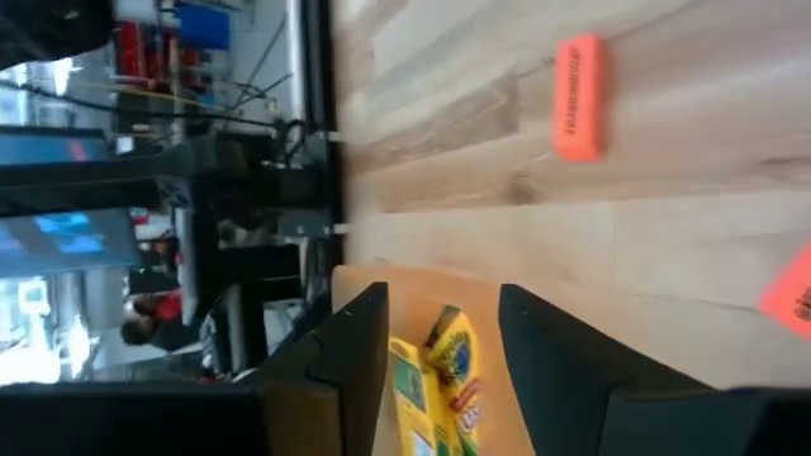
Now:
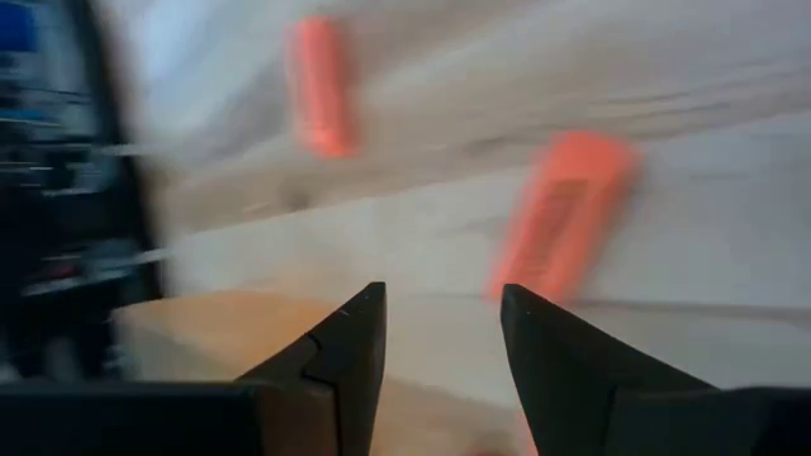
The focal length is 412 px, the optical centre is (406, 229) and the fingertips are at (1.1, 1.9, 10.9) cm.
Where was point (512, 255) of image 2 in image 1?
[808, 275]
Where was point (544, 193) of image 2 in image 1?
out of view
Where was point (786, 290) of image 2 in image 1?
out of view
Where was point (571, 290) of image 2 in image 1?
out of view
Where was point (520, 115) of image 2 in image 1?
out of view
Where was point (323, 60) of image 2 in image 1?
[588, 74]
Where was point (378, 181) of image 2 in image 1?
[625, 187]
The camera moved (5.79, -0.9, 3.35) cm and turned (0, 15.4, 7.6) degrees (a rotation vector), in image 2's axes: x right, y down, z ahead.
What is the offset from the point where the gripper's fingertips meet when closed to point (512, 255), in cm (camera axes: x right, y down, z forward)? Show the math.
In image 1: (808, 275)
Lens distortion: small
Without the rotation = (808, 275) rotated by (0, -15.4, -7.6) degrees = (635, 229)
Shift in x = 635 - 512 = 123 px
Pixels from centre = 635 - 406 = 229 px
Depth = (focal length · move right - pixels from centre · move ahead) / shift = (412 · 5.79 - 229 · 3.35) / 123 = (2385.48 - 767.15) / 123 = 1618.33 / 123 = 13.2 cm
Right of the camera = (x - centre x) · depth / focal length = (512 - 406) · 13.2 / 412 = 3.4 cm
Down from the camera = (y - centre y) · depth / focal length = (255 - 229) · 13.2 / 412 = 0.8 cm
Offset = (right, down, depth) - fingertips = (3.4, 0.8, 13.2) - (1.1, 1.9, 10.9) = (2.3, -1.1, 2.3) cm
Between the fingers? no
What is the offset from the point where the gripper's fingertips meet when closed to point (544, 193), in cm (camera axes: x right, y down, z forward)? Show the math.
In image 1: out of view, so can't triangulate
Depth ≈ 11.9 cm
Right of the camera = (x - centre x) · depth / focal length = (544 - 406) · 11.9 / 412 = 4.0 cm
Down from the camera = (y - centre y) · depth / focal length = (193 - 229) · 11.9 / 412 = -1.0 cm
Offset = (right, down, depth) - fingertips = (4.0, -1.0, 11.9) - (1.1, 1.9, 10.9) = (2.9, -2.9, 1.0) cm
Between the fingers? no
